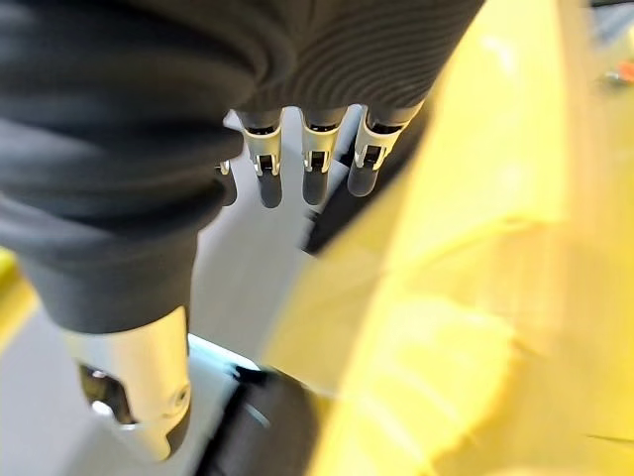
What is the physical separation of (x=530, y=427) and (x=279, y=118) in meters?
0.225

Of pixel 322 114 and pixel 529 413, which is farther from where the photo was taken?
pixel 529 413

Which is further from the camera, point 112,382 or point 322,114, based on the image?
point 322,114

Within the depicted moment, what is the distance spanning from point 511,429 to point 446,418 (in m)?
0.036

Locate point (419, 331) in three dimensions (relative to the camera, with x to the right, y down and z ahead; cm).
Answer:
(8.3, 5.6, 22.3)

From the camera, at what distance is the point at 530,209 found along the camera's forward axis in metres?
0.237

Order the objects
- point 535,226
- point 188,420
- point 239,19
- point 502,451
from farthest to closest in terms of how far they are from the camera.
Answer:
1. point 535,226
2. point 502,451
3. point 188,420
4. point 239,19

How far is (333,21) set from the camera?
0.062 m

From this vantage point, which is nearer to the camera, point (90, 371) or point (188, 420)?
point (90, 371)

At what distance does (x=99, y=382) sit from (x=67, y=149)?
0.056 m

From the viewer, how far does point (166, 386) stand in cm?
8.1

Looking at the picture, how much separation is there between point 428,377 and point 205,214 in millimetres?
197

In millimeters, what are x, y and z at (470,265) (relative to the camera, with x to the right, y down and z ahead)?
(126, 9, 235)

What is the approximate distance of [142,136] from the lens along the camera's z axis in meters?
0.048

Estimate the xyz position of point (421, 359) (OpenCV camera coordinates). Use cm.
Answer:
(8.1, 7.2, 21.3)

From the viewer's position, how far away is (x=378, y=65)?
0.249 feet

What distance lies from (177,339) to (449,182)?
258 mm

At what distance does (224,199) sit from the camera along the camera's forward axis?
0.225ft

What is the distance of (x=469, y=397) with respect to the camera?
0.195 m

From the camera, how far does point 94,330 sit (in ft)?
0.215

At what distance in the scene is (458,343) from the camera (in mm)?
212

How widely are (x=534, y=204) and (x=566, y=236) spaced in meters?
0.031

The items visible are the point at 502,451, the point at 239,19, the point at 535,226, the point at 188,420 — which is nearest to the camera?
the point at 239,19
